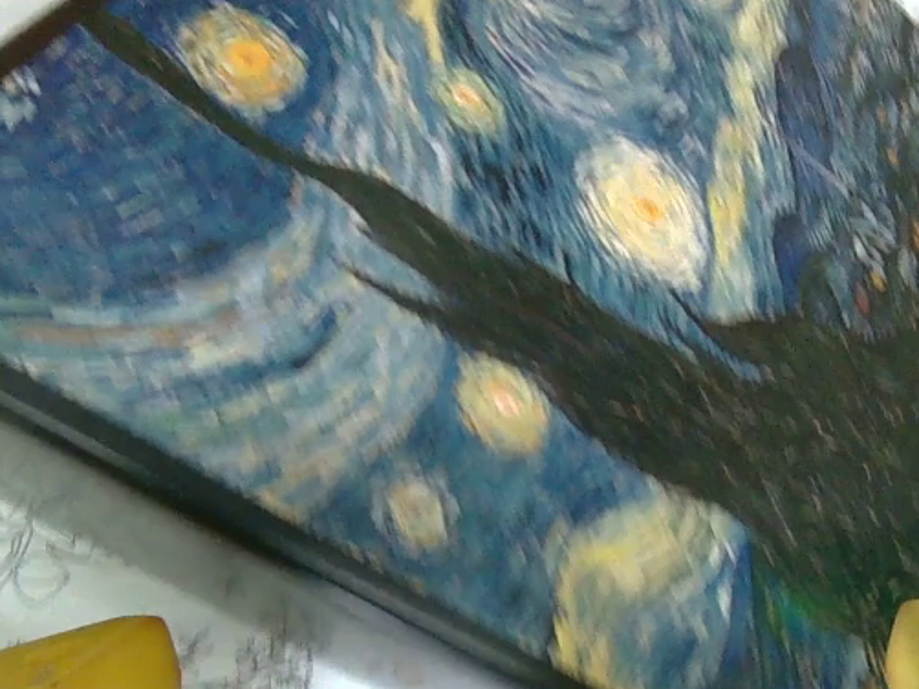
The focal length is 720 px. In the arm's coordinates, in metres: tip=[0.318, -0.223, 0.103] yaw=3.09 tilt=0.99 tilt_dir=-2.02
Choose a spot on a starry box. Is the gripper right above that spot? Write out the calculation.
Starry box: pixel (476, 310)
Spot straight below the gripper: (519, 646)
Offset right in the picture ≈ -0.009 m
Offset up in the picture ≈ 0.049 m
Picture right, in the arm's axes = (cos(yaw), sin(yaw)) = (cos(3.09), sin(3.09)) = (-0.999, 0.052)
Picture up, in the arm's axes = (-sin(yaw), cos(yaw)) = (-0.052, -0.999)
Move = offset right * picture right + offset up * picture up = -0.009 * (-0.999, 0.052) + 0.049 * (-0.052, -0.999) = (0.006, -0.049) m
New position = tip + move = (0.318, -0.223) + (0.006, -0.049) = (0.324, -0.272) m
Distance to move = sqrt(0.006^2 + (-0.049)^2) = 0.049 m
Lined up (within 0.02 m)? 0.049 >= 0.02, so no
